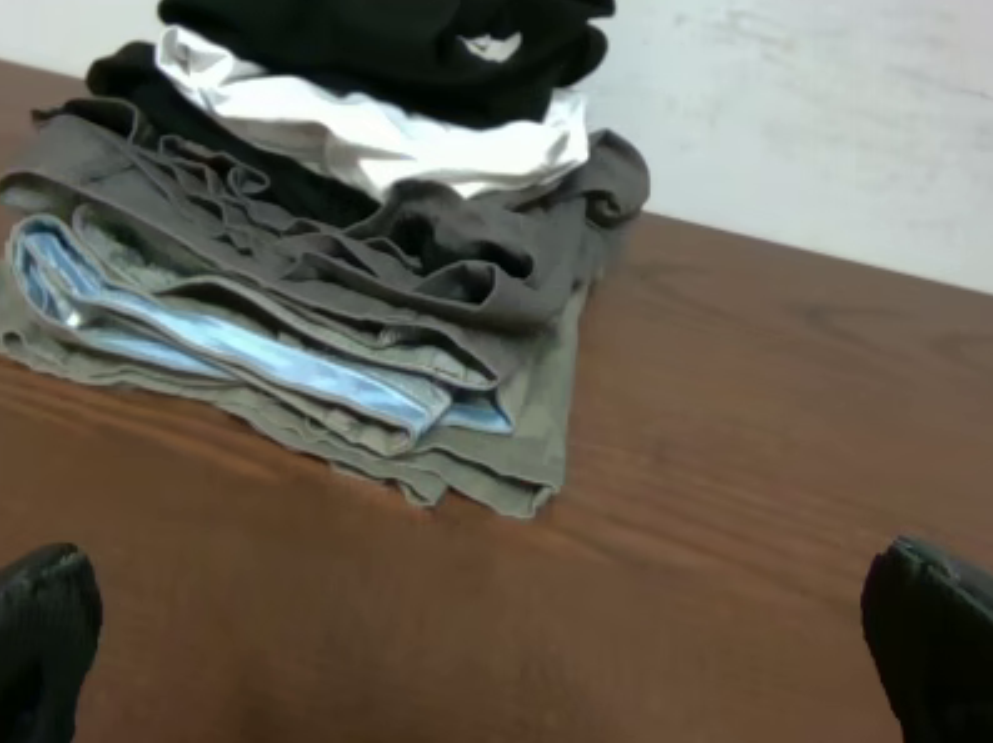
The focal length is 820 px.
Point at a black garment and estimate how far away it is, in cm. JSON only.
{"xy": [343, 16], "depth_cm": 38.9}
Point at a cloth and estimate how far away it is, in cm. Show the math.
Pixel: (366, 143)
Edges: (186, 98), (581, 162)
Span in the image = √((581 − 186)² + (162 − 98)²) = 400 px
Real span ≈ 19.5 cm
Depth = focal length × real span / span in the image = 820 × 19.5 / 400 = 40.0 cm
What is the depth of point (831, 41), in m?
0.55
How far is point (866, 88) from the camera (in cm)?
55.7
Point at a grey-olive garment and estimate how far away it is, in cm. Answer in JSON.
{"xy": [499, 469], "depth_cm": 32.5}
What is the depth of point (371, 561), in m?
0.30
